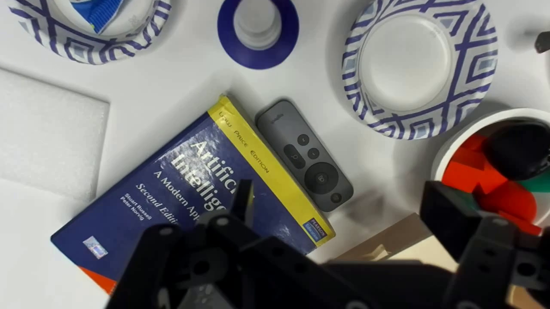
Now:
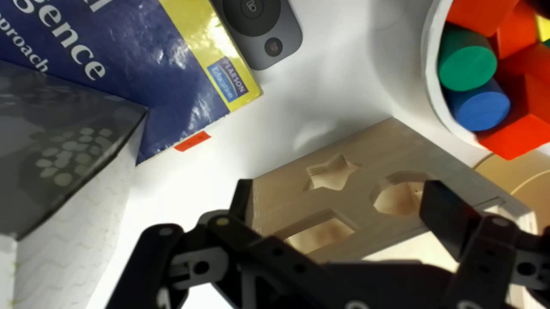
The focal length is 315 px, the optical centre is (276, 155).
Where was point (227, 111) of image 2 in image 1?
[316, 247]
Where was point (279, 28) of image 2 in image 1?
[339, 187]
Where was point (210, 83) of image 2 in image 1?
[304, 233]
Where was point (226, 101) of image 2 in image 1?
[314, 242]
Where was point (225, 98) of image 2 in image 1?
[314, 240]
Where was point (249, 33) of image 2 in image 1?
[320, 192]
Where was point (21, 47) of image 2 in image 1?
hidden
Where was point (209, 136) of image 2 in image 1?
hidden
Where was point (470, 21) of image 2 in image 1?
[456, 185]
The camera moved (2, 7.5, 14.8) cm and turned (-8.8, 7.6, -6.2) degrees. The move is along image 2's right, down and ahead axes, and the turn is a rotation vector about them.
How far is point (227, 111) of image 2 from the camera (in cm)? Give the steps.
Same point in image 1: (316, 247)
Lens distortion: small
With the camera's turn undone = (316, 247) rotated by (8.8, -7.6, 6.2) degrees = (266, 197)
Disparity in y = 197 - 111 = 86 px
Pixels from centre = 197 - 155 = 42 px
Depth = (focal length * move down - pixels from centre * move ahead) / disparity = (315 * 7.5 - 42 * 14.8) / 86 = (2362.5 - 621.6) / 86 = 1740.9 / 86 = 20.2 cm
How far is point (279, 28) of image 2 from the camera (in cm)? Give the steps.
Same point in image 1: (339, 187)
Lens distortion: small
With the camera's turn undone = (339, 187) rotated by (8.8, -7.6, 6.2) degrees = (295, 143)
Disparity in y = 143 - 28 = 115 px
Pixels from centre = 143 - 155 = -12 px
Depth = (focal length * move down - pixels from centre * move ahead) / disparity = (315 * 7.5 - (-12) * 14.8) / 115 = (2362.5 - (-177.6)) / 115 = 2540.1 / 115 = 22.1 cm
